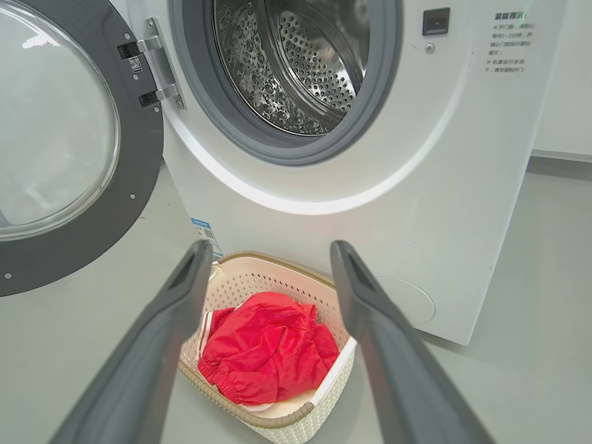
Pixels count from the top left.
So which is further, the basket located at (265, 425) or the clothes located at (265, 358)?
the clothes
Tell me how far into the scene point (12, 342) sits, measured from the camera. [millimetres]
647 millimetres
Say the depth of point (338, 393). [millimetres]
426 millimetres
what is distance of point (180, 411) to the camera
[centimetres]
47.9 centimetres
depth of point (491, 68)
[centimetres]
29.4 centimetres
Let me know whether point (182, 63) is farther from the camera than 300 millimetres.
yes
